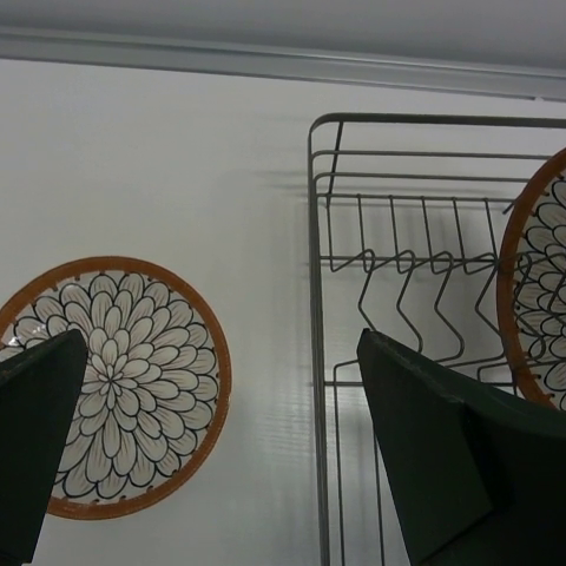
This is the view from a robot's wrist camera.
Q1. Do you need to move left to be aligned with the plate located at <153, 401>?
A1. Yes

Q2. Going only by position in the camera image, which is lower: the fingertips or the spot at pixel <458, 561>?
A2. The spot at pixel <458, 561>

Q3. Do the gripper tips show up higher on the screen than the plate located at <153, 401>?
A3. Yes

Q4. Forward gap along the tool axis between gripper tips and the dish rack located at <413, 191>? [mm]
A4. 280 mm

